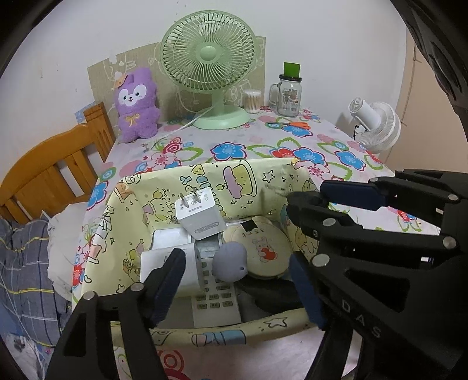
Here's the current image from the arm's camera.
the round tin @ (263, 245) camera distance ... 19 cm
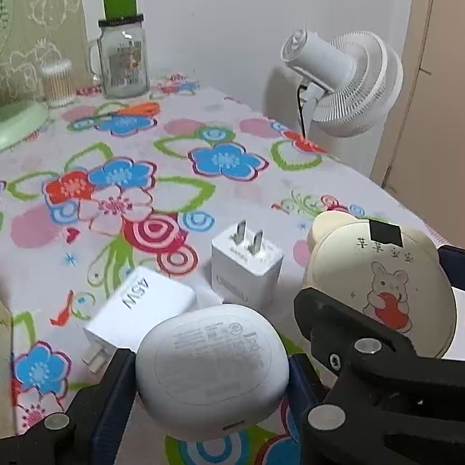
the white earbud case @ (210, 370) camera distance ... 10 cm
